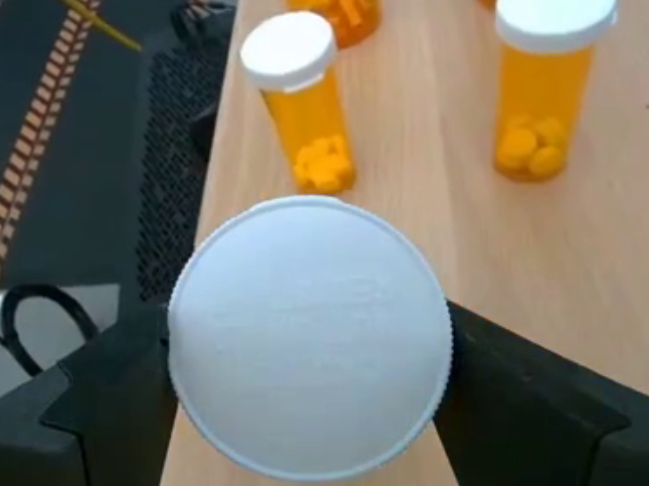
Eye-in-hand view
**Question:** Which appears later when sweeping across the photo from right to left, the white cap at 307,317 or the white-capped amber bottle at 557,4?
**Answer:** The white cap.

**Question:** Moving from the white cap at 307,317 to the white-capped amber bottle at 557,4, does the horizontal pixel coordinate increase?
**Answer:** Yes.

**Question:** Which would a tape measure from the camera show a smaller reading for, the white-capped amber bottle at 557,4 or the white cap at 307,317?
**Answer:** The white cap.

**Question:** When a scanner sweeps this picture from top to bottom, does it reach the white cap at 307,317 earlier than the white-capped amber bottle at 557,4?
**Answer:** No.

**Question:** Suppose the image is a map with north at the bottom. Is the white cap at 307,317 north of the white-capped amber bottle at 557,4?
**Answer:** Yes.

